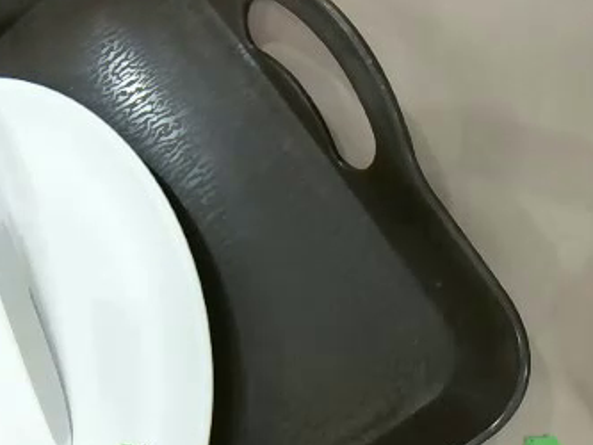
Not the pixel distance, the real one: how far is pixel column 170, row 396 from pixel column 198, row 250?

~6 cm.

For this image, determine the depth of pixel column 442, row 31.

~26 cm.

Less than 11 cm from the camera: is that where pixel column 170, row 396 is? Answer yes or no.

No.

